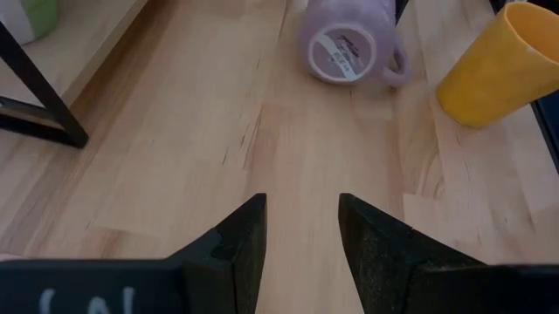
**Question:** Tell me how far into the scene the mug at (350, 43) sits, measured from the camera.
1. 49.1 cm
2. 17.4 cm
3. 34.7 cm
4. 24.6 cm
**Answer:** 4. 24.6 cm

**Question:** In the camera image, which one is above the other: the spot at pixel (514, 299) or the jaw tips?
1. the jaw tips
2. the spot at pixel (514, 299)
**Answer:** 1. the jaw tips

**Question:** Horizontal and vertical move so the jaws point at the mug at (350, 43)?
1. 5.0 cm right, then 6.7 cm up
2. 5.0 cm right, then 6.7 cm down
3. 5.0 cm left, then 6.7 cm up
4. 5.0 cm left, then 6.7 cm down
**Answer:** 1. 5.0 cm right, then 6.7 cm up

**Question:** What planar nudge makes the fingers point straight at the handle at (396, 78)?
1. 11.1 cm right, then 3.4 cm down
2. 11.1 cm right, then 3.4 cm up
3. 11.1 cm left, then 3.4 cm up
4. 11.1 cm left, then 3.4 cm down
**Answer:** 2. 11.1 cm right, then 3.4 cm up

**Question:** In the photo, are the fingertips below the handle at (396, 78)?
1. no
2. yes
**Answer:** 2. yes

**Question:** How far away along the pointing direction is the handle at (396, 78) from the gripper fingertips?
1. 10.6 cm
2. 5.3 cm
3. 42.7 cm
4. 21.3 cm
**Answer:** 4. 21.3 cm

